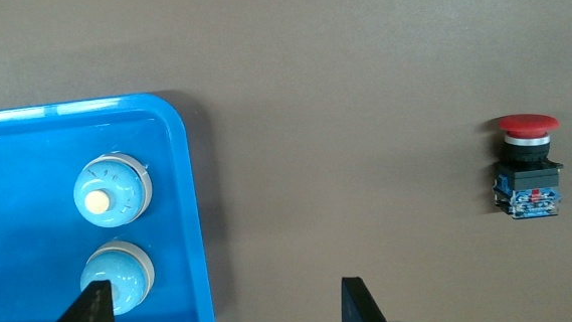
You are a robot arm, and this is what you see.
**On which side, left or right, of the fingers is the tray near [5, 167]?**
Left.

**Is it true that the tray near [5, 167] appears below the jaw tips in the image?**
No.

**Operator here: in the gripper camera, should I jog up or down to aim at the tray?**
Up.

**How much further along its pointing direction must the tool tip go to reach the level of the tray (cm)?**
20.2cm.

